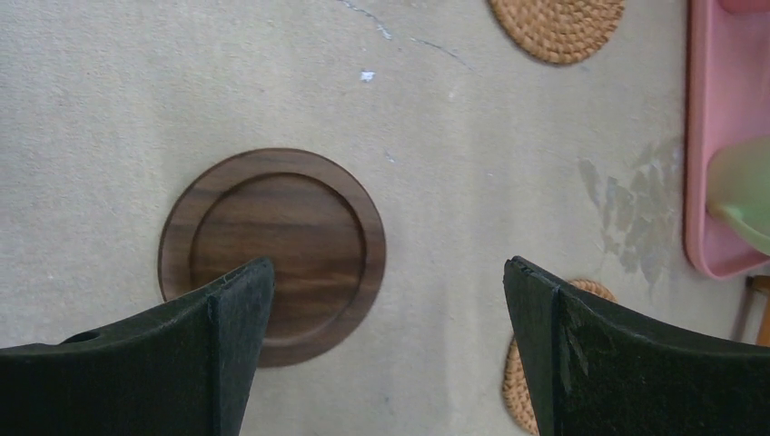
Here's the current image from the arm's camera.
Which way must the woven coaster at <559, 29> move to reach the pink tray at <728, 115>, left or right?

right

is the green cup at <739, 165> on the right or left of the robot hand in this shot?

right

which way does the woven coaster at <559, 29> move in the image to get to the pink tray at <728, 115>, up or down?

down

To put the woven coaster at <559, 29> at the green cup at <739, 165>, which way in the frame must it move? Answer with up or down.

down

